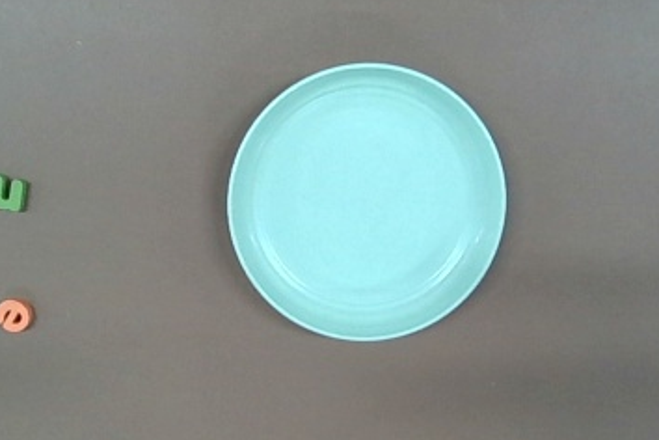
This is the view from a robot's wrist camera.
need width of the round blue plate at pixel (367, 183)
198 millimeters.
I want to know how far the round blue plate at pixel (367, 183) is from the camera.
530 millimeters.
